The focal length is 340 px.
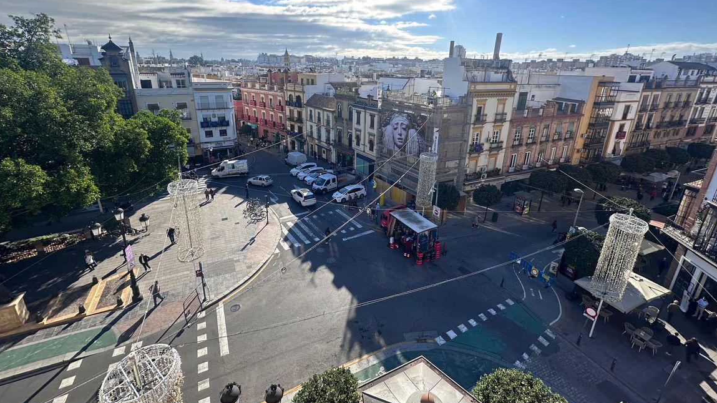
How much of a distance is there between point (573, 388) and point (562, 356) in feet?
6.45

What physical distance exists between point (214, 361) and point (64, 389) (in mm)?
6162

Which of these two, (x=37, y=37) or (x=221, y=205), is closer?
(x=37, y=37)

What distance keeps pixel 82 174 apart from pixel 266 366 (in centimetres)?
1595

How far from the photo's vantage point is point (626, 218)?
57.7 feet

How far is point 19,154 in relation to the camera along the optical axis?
65.1 ft

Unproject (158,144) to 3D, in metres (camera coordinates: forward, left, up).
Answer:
(28.07, 16.49, 4.70)

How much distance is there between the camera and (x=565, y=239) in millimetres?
28167

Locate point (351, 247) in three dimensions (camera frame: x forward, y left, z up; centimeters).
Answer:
(2743, 60, -372)

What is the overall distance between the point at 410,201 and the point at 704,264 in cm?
2184

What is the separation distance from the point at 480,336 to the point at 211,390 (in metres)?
13.7

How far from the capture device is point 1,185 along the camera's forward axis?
16922mm

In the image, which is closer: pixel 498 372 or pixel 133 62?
pixel 498 372

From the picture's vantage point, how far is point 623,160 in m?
39.8

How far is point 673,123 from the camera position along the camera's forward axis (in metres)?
46.3

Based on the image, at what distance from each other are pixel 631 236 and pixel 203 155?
48.7m

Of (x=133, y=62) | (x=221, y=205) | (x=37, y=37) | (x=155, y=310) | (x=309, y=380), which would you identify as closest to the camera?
(x=309, y=380)

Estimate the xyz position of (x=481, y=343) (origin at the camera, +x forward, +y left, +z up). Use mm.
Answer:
(18038, -6591, -7609)

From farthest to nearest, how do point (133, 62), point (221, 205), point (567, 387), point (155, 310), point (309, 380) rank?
point (133, 62) → point (221, 205) → point (155, 310) → point (567, 387) → point (309, 380)

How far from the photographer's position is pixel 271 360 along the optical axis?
54.8ft

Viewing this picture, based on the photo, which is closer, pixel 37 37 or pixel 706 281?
pixel 706 281

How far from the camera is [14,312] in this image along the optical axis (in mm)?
17675

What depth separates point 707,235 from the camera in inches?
728
